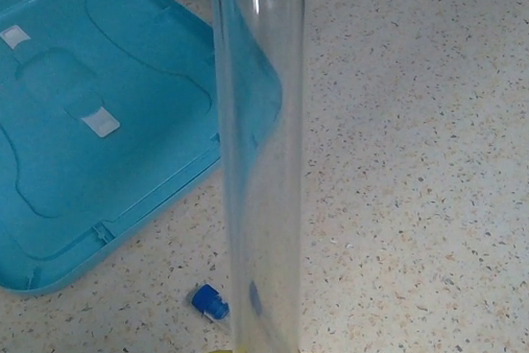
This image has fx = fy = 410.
Picture this frame reflected across its horizontal center line. On which side of the blue lid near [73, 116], right or left, does the blue cap near [208, 300] land?
A) left B) right
B
Is the blue lid closer to the image's right edge than to its left edge?
A) no B) yes
A
